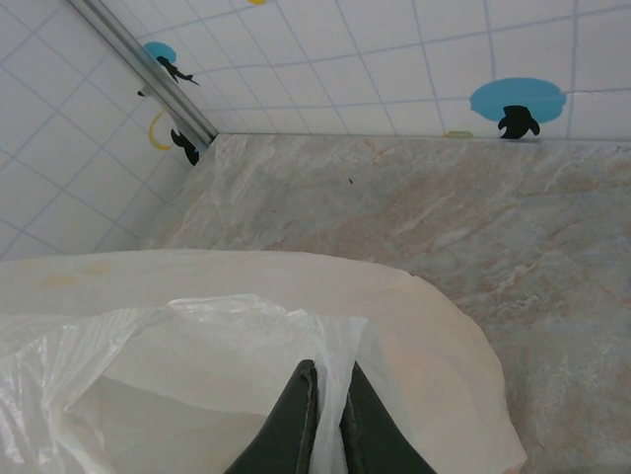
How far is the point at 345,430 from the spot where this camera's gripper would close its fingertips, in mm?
25

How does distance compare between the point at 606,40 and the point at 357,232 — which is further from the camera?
the point at 357,232

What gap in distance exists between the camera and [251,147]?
640 mm

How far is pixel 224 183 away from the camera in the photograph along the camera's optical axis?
621 mm

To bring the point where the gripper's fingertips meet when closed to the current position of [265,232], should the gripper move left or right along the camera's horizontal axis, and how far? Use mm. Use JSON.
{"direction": "left", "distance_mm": 72}

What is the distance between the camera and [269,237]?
49.5 cm

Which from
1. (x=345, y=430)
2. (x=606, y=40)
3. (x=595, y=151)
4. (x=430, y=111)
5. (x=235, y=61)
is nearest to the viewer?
(x=345, y=430)

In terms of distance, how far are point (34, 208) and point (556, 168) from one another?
0.694 metres

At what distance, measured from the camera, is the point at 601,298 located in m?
0.281

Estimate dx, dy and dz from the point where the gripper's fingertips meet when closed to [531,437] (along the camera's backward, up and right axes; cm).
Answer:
(-16.2, -10.0, 14.1)

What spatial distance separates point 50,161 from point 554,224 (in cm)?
67.7

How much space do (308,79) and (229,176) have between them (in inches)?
8.23

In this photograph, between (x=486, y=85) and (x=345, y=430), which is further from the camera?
(x=486, y=85)

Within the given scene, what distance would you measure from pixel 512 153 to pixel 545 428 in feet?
0.837

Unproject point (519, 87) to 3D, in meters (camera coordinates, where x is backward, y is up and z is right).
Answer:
(-0.367, 0.144, 0.192)

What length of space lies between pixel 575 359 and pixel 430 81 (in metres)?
0.298

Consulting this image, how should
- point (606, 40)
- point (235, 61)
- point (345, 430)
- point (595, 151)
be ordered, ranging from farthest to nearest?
point (235, 61)
point (595, 151)
point (606, 40)
point (345, 430)

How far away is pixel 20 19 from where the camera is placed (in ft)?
1.752

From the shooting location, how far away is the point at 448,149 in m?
0.433

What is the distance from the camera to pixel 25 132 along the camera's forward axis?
0.559 metres

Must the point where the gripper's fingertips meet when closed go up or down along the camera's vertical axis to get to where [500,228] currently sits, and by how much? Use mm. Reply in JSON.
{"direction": "up", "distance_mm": 43}

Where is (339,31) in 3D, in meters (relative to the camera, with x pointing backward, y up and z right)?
(-0.414, 0.222, 0.022)

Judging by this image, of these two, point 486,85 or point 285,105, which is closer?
point 486,85

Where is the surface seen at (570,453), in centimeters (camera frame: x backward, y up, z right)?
(-24.3, -13.8, 16.0)

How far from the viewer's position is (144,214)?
28.07 inches

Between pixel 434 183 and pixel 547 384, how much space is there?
223 mm

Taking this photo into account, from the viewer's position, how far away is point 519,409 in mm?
269
